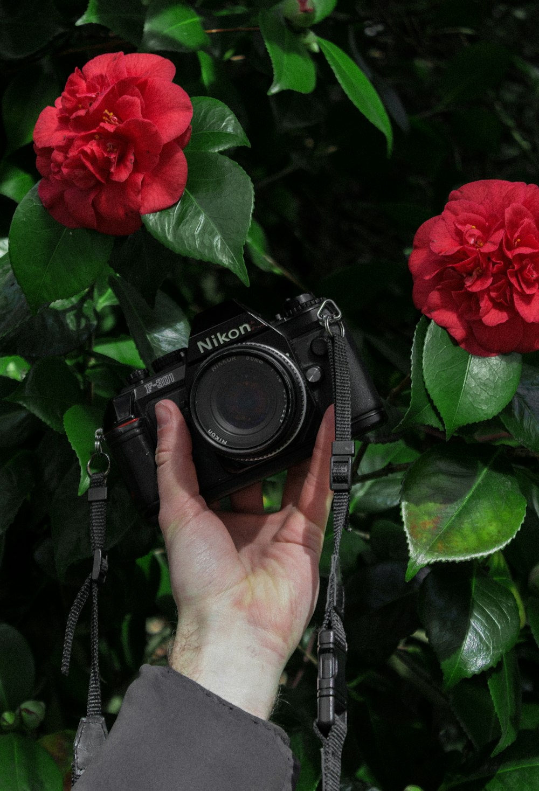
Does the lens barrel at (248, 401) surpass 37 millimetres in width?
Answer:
yes
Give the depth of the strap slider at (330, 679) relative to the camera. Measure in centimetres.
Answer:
56.7 centimetres
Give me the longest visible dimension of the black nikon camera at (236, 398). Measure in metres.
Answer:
0.144 metres
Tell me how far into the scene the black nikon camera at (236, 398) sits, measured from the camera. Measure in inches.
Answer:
25.2 inches
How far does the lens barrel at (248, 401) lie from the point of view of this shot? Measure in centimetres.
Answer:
64.1 centimetres
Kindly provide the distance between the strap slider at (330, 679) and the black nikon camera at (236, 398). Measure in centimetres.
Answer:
16.0 centimetres
